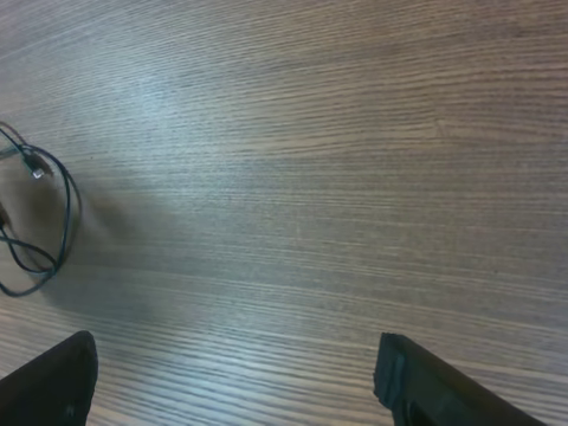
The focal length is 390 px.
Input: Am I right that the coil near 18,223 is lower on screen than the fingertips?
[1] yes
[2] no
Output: 2
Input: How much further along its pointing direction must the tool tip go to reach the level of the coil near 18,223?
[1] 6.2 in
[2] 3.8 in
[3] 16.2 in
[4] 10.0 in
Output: 4
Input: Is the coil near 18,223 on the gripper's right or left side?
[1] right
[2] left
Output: 2
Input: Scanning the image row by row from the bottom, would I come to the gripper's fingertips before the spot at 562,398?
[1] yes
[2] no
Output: 2
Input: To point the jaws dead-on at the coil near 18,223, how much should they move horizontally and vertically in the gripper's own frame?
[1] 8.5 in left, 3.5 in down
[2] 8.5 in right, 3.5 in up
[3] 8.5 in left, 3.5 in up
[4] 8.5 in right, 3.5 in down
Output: 1
